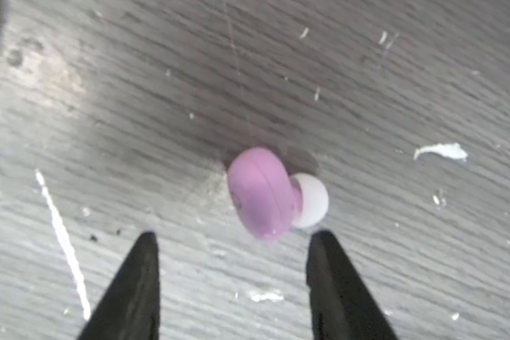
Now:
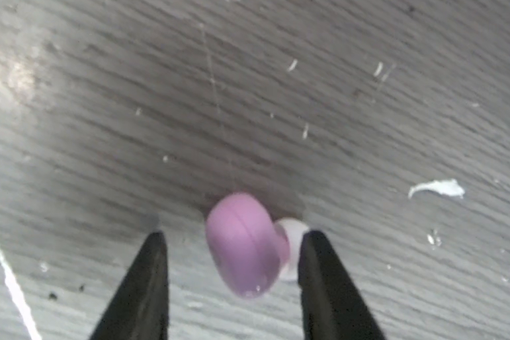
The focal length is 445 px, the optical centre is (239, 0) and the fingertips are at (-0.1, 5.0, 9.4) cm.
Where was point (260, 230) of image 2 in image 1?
[278, 183]
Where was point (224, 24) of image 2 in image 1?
out of view
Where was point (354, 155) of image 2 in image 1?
[362, 117]
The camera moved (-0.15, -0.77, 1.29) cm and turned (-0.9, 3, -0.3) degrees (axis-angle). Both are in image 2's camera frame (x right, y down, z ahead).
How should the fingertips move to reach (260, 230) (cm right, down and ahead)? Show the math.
Same point in image 1: (278, 183)
Lens distortion: small
With the camera's turn undone = (278, 183) rotated by (0.9, -3, 0.3) degrees = (254, 174)
Parallax in y = 174 - 230 = -56 px
Pixels from centre = 174 - 0 = 174 px
Depth = (focal length × move down - pixels from centre × move ahead) / parallax = (445 × (-0.77) - 174 × 1.29) / (-56) = (-342.65 - 224.46) / (-56) = -567.11 / (-56) = 10.1 cm
Right of the camera ≈ 0.5 cm
Down from the camera ≈ 4.9 cm
Offset = (right, down, depth) - fingertips = (0.5, 4.9, 10.1) - (-0.1, 5.0, 9.4) = (0.6, -0.1, 0.7) cm
Between the fingers? maybe
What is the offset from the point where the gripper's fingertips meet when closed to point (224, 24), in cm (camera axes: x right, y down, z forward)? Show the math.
Same point in image 1: out of view, so can't triangulate
Depth ≈ 9.7 cm
Right of the camera = (x - centre x) × depth / focal length = (224 - 239) × 9.7 / 445 = -0.3 cm
Down from the camera = (y - centre y) × depth / focal length = (24 - 0) × 9.7 / 445 = 0.5 cm
Offset = (right, down, depth) - fingertips = (-0.3, 0.5, 9.7) - (-0.1, 5.0, 9.4) = (-0.2, -4.5, 0.3) cm
Between the fingers? no
